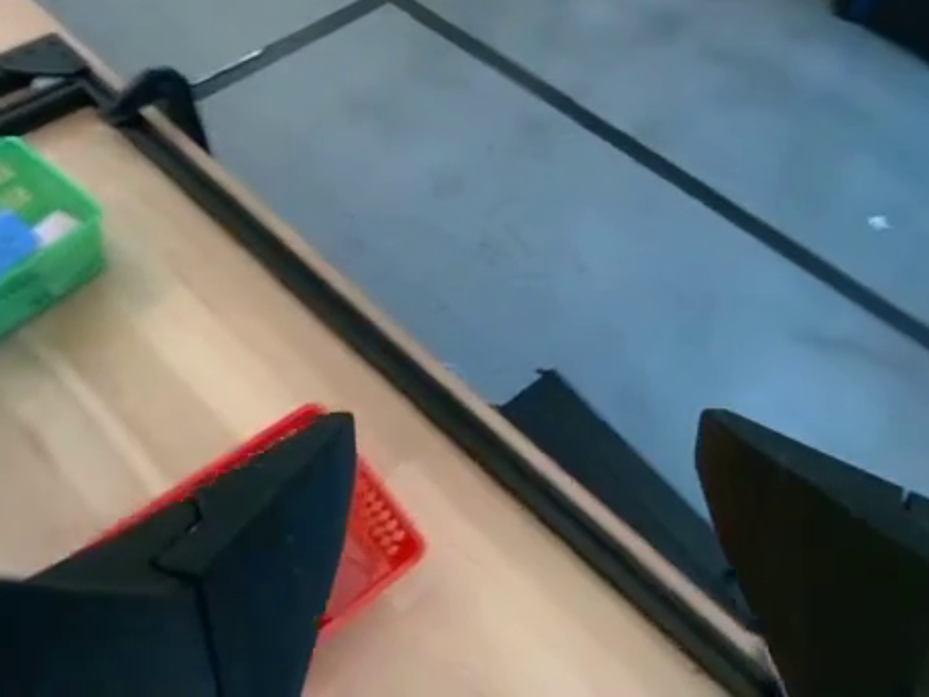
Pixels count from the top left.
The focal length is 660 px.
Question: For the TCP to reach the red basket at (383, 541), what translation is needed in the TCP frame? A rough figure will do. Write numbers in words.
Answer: left: six centimetres / down: twenty centimetres / forward: twenty-three centimetres

